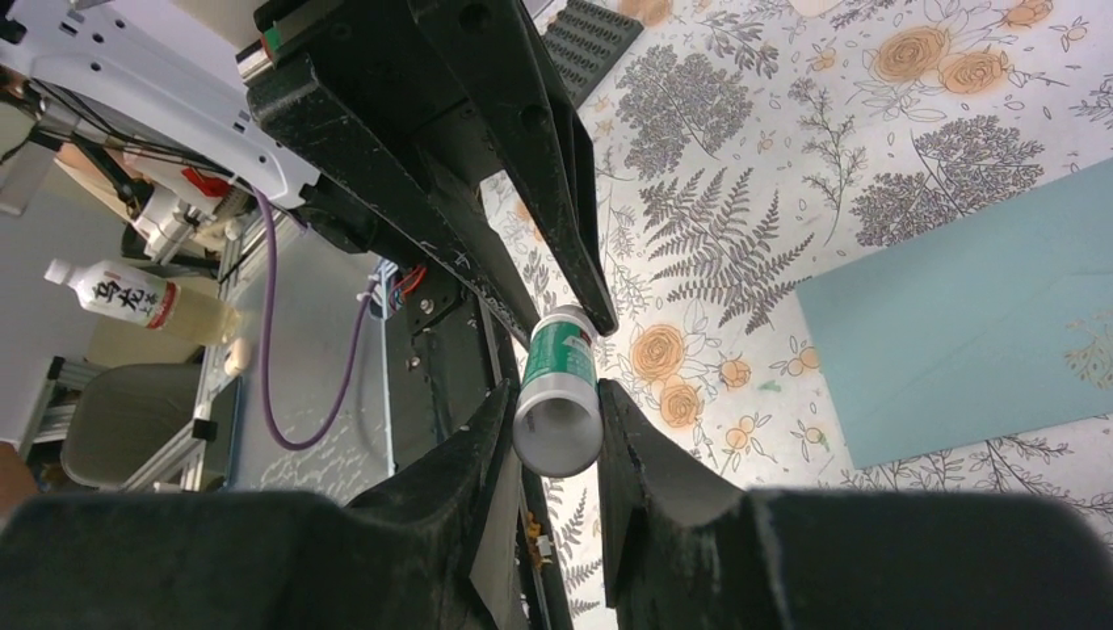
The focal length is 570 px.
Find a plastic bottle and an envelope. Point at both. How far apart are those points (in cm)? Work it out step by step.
Plastic bottle: at (125, 294), depth ≈ 76.7 cm
Envelope: at (960, 324), depth ≈ 27.1 cm
Offset in the image plane ≈ 78.9 cm
Depth offset = 76.7 − 27.1 = 49.6 cm
Total distance = √(offset in the image plane² + depth offset²) = √(78.9² + 49.6²) = 93.2 cm
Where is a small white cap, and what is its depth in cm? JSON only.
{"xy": [59, 269], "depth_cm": 73.9}
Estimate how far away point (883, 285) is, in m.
0.301
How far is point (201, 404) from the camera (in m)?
0.843
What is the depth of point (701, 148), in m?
0.417
